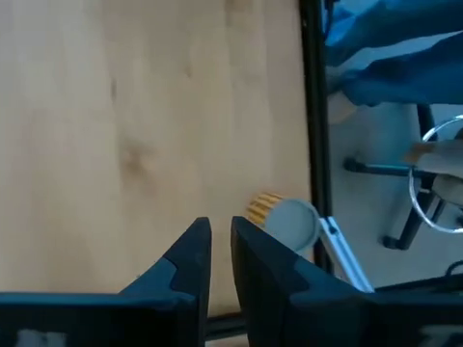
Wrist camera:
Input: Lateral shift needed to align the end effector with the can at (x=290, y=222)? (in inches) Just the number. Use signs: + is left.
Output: -3.9
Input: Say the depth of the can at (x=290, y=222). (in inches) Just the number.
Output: 13.4
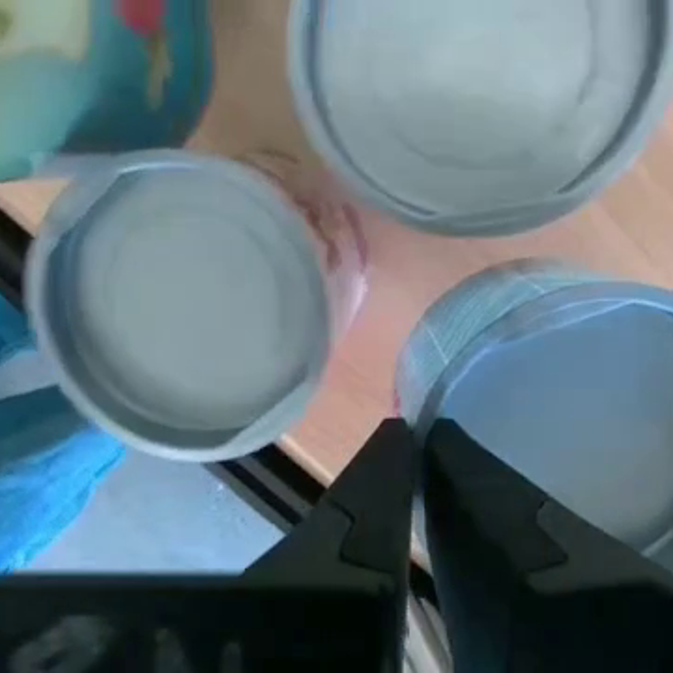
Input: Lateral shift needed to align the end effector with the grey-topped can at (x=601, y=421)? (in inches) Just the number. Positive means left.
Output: -1.3
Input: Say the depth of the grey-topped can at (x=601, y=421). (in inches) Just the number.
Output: 4.5
